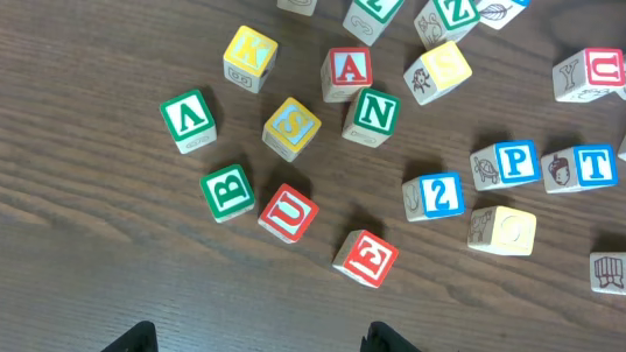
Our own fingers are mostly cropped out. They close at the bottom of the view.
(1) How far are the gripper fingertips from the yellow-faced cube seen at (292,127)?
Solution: 19.2 centimeters
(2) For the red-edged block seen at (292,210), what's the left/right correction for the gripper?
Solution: 2.4 centimeters right
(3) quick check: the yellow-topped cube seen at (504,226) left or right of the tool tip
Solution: right
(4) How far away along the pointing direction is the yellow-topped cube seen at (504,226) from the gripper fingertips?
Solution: 16.0 centimeters
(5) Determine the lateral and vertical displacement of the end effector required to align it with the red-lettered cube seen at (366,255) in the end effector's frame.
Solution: 7.4 centimeters right, 6.8 centimeters down
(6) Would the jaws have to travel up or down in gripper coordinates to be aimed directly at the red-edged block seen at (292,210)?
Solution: down
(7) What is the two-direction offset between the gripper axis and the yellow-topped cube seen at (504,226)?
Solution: 17.3 centimeters right, 5.4 centimeters down
